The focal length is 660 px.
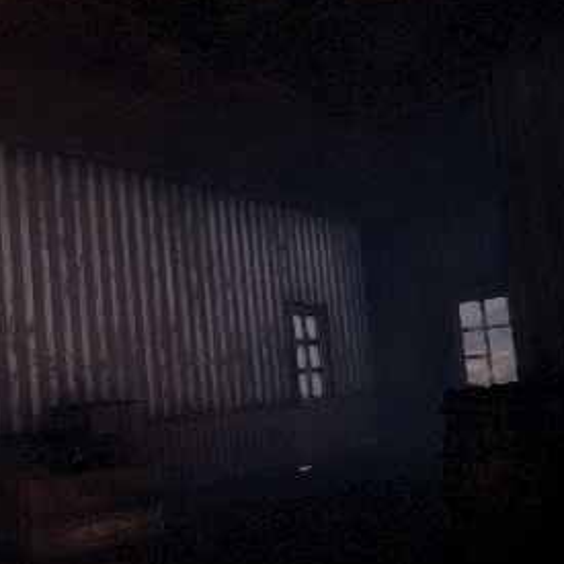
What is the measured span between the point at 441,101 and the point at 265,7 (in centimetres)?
293

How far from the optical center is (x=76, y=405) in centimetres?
590

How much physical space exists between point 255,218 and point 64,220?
3.38 meters

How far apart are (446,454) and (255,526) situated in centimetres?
196

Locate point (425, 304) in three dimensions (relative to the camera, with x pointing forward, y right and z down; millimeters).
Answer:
(11179, 2240, 411)

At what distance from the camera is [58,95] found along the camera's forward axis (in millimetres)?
5940

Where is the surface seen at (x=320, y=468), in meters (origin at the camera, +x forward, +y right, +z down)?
(8.47, 0.46, 2.42)

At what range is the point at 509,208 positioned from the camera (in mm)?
5528

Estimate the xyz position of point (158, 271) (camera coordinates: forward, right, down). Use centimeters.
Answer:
(776, -151, -11)

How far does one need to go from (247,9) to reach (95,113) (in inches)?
83.0

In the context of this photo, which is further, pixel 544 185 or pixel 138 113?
pixel 138 113

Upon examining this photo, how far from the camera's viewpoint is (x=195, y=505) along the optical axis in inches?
251

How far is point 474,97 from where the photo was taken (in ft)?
24.4

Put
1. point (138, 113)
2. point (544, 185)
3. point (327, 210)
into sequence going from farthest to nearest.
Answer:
point (327, 210) → point (138, 113) → point (544, 185)

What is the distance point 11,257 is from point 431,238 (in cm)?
712

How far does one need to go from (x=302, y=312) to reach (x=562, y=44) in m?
5.52

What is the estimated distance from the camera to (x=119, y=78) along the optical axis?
582 cm

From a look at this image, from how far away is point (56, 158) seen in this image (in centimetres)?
679

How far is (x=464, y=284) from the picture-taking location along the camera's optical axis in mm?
10843

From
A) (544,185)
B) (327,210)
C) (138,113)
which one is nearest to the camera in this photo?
(544,185)

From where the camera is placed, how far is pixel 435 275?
438 inches

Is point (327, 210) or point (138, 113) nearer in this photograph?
point (138, 113)
